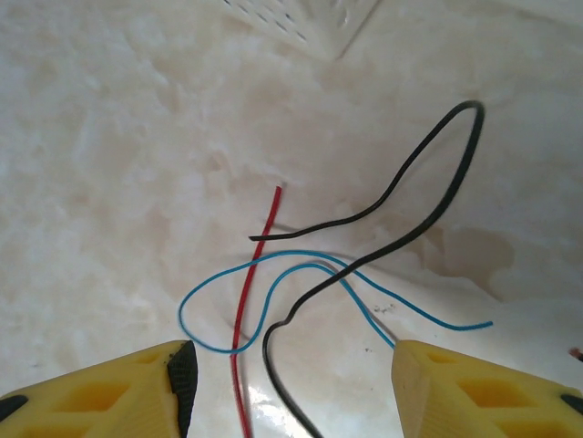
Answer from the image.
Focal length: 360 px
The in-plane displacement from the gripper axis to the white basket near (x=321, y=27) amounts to 1.4 cm right and 8.2 cm up.
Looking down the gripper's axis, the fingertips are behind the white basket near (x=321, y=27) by 12.4 cm.
